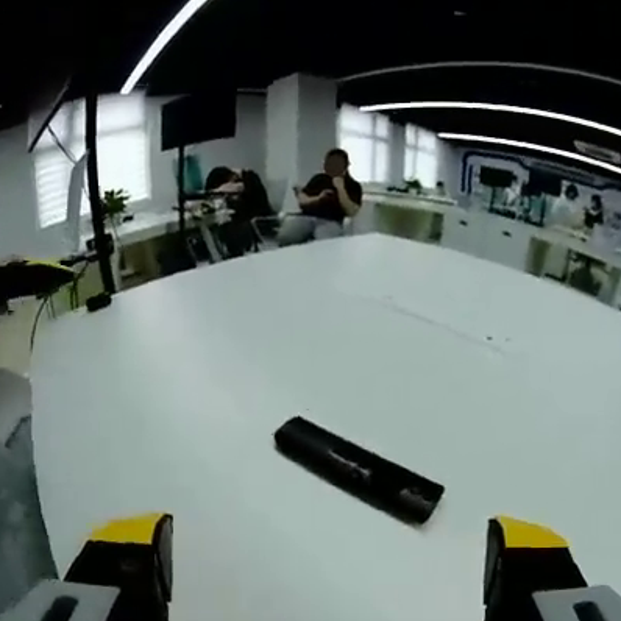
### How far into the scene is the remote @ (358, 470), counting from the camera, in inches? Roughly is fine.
about 10 in

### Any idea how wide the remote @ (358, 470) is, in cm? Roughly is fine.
about 4 cm

